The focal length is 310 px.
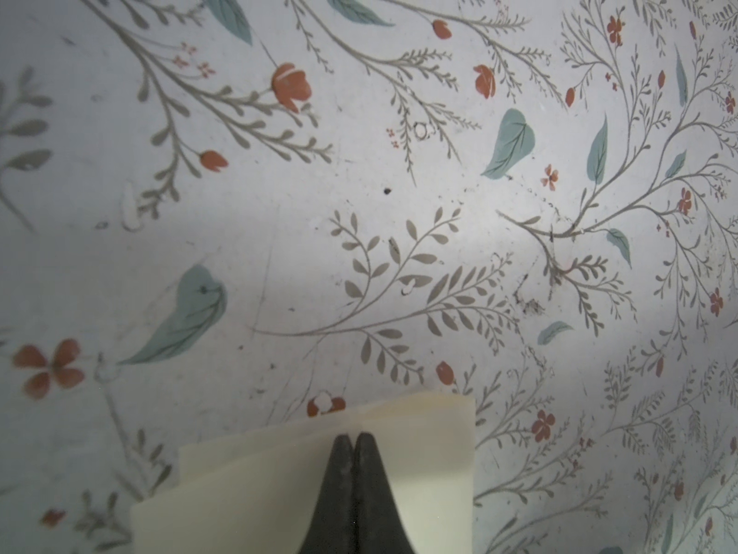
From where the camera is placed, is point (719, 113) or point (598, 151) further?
point (719, 113)

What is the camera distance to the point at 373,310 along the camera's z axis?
103 millimetres

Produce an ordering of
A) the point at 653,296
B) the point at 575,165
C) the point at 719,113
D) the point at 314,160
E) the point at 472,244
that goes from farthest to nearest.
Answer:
the point at 719,113
the point at 653,296
the point at 575,165
the point at 472,244
the point at 314,160

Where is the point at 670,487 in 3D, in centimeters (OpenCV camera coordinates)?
(18.3, 11.9, 19.9)

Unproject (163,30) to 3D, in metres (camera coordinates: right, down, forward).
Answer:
(-0.051, -0.058, 0.074)

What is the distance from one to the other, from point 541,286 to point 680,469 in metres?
0.171

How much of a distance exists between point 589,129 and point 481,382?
12.5 centimetres

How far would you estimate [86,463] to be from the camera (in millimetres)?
70

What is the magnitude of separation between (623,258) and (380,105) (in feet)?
0.501

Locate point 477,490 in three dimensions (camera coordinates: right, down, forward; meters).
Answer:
(0.043, 0.080, 0.126)

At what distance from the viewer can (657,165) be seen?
0.183m

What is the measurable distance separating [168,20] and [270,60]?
2.5 cm

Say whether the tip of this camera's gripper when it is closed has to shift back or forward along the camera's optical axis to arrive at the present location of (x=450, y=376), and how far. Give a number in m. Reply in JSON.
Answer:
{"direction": "forward", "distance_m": 0.024}

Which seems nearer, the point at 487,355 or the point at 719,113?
the point at 487,355

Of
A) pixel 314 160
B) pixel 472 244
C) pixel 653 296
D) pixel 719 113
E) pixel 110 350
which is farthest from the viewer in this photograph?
pixel 719 113

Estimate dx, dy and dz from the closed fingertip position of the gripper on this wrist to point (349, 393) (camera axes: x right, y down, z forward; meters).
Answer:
(-0.001, -0.015, 0.005)

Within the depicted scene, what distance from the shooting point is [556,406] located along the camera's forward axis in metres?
0.148

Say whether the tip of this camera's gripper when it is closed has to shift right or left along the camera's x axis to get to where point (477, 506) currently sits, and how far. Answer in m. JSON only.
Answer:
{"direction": "right", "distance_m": 0.049}

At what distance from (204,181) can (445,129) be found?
84 mm

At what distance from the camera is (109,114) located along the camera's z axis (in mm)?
70

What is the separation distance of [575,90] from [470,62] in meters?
0.064

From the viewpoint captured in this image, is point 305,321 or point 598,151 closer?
point 305,321

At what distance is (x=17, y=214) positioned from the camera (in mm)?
63

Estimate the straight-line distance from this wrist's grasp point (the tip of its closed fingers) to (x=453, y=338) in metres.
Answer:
0.053

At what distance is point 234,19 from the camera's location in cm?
8.1

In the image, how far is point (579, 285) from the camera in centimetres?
15.3

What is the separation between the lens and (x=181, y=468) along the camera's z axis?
79mm
